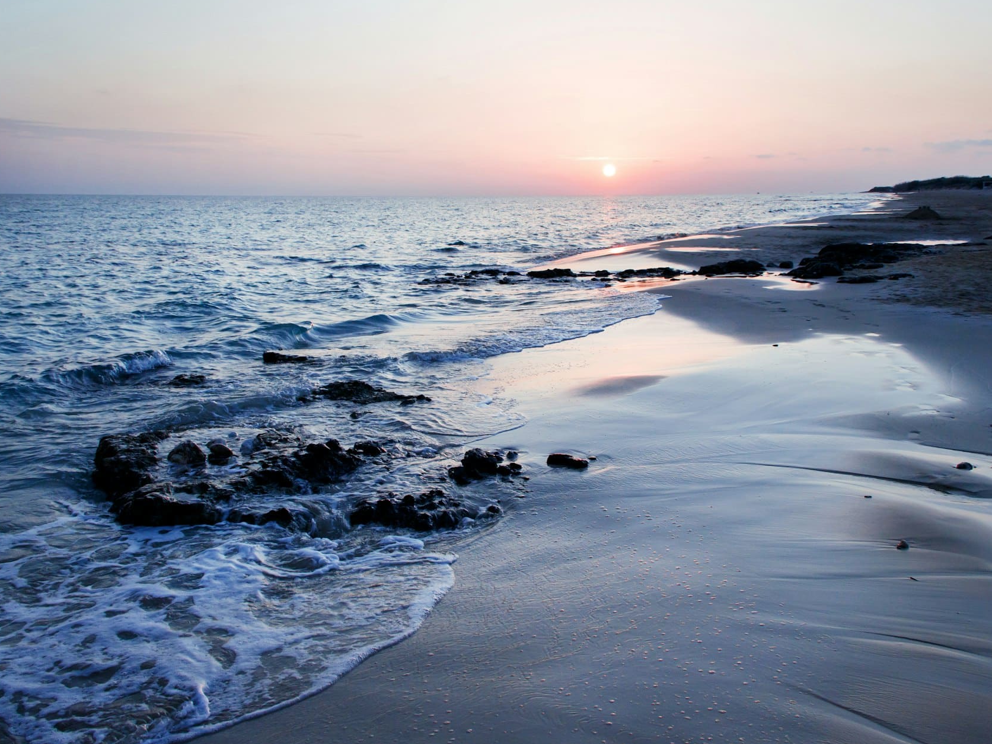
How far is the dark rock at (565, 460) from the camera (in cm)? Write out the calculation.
Edge pixels: (546, 459), (589, 463)
Real span ≈ 38.6 cm
Span in the image = √((589 - 546)² + (463 - 459)²) = 43 px
Focal length ≈ 650 px
Depth = focal length × real span / span in the image = 650 × 38.6 / 43 = 583.5 cm
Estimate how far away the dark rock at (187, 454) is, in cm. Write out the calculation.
Edge pixels: (168, 453), (207, 457)
Real span ≈ 37.9 cm
Span in the image = √((207 - 168)² + (457 - 453)²) = 39 px
Depth = focal length × real span / span in the image = 650 × 37.9 / 39 = 631.7 cm
